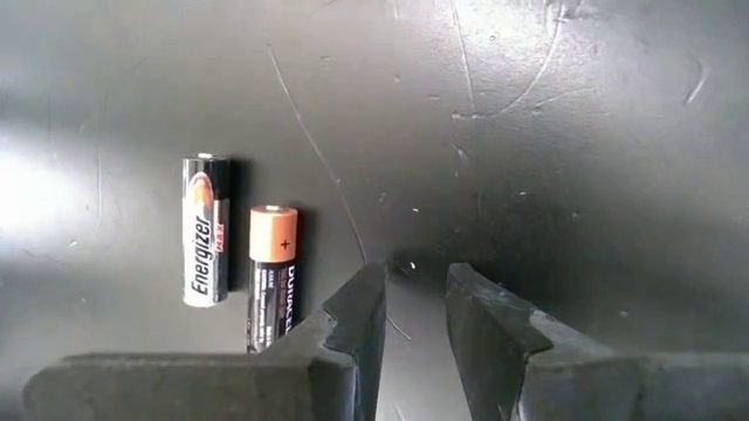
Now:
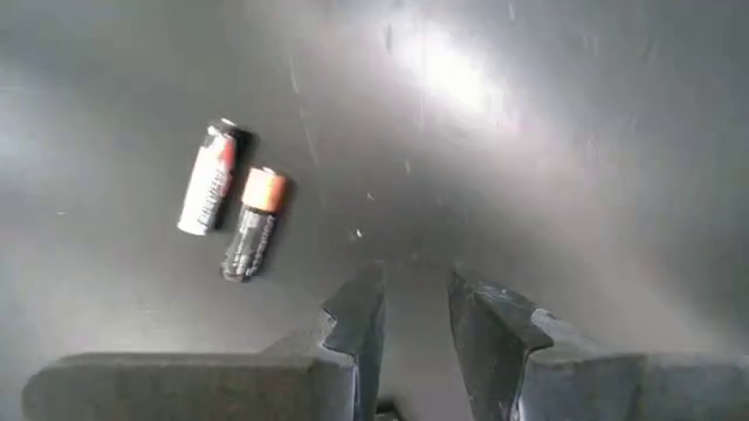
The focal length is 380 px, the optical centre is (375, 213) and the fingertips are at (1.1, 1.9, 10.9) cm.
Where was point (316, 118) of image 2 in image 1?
[321, 120]
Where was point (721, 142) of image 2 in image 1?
out of view
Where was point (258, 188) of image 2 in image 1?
[259, 235]
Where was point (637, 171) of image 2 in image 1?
out of view
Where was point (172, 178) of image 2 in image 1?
[164, 239]
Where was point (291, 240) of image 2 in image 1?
[324, 289]
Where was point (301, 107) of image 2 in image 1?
[297, 110]
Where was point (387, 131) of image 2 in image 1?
[418, 120]
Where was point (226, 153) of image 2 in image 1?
[202, 195]
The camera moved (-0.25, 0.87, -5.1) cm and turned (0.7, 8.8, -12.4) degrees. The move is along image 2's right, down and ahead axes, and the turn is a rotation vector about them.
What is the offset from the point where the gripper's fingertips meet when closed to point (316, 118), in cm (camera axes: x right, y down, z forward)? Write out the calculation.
In image 1: (321, 120)
Lens distortion: small
Corrected for the turn = (321, 120) rotated by (-0.7, -8.8, 12.4) degrees = (282, 106)
Disparity in x = 282 - 316 = -34 px
Pixels from centre = 282 - 375 = -93 px
Depth = (focal length * move right - pixels from centre * move ahead) / disparity = (380 * (-0.25) - (-93) * (-5.1)) / (-34) = (-95 - 474.3) / (-34) = -569.3 / (-34) = 16.7 cm
Right of the camera = (x - centre x) * depth / focal length = (316 - 375) * 16.7 / 380 = -2.6 cm
Down from the camera = (y - centre y) * depth / focal length = (118 - 213) * 16.7 / 380 = -4.2 cm
Offset = (right, down, depth) - fingertips = (-2.6, -4.2, 16.7) - (1.1, 1.9, 10.9) = (-3.7, -6.1, 5.8) cm
Between the fingers? no
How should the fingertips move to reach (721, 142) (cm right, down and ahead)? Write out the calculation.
In image 1: out of view, so can't triangulate
Depth ~ 13.9 cm
Right of the camera = (x - centre x) * depth / focal length = (721 - 375) * 13.9 / 380 = 12.7 cm
Down from the camera = (y - centre y) * depth / focal length = (142 - 213) * 13.9 / 380 = -2.6 cm
Offset = (right, down, depth) - fingertips = (12.7, -2.6, 13.9) - (1.1, 1.9, 10.9) = (11.6, -4.5, 3.0) cm
Between the fingers? no
